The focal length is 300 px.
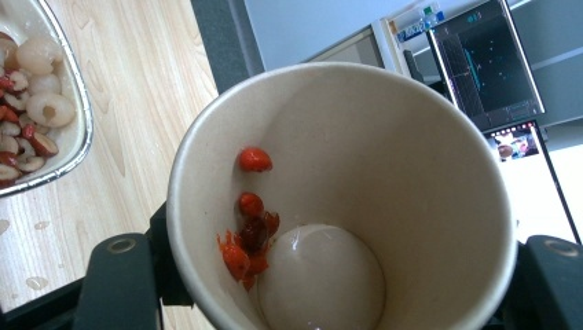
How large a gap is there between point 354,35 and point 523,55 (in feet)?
2.607

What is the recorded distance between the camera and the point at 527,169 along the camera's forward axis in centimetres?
136.3

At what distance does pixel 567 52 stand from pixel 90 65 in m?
2.065

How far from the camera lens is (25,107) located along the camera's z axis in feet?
0.563

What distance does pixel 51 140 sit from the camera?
0.177m

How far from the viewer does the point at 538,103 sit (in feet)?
4.485

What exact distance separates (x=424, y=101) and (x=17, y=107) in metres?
0.210

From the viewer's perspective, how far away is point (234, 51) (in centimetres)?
160.7

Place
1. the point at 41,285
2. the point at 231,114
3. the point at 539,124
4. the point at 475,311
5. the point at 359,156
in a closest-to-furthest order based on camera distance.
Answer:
the point at 475,311 → the point at 231,114 → the point at 359,156 → the point at 41,285 → the point at 539,124

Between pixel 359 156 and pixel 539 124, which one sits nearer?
pixel 359 156

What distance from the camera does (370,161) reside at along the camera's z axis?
0.115 metres

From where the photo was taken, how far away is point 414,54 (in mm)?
1827

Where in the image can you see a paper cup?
(344, 200)

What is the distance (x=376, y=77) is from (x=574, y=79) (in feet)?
6.728

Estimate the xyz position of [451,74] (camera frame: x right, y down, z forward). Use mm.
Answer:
(828, -462, 1528)

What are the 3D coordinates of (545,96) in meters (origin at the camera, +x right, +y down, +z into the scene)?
(1.358, -0.362, 1.581)

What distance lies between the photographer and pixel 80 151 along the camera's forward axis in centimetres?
17.5

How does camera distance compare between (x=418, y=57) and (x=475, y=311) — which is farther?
(x=418, y=57)
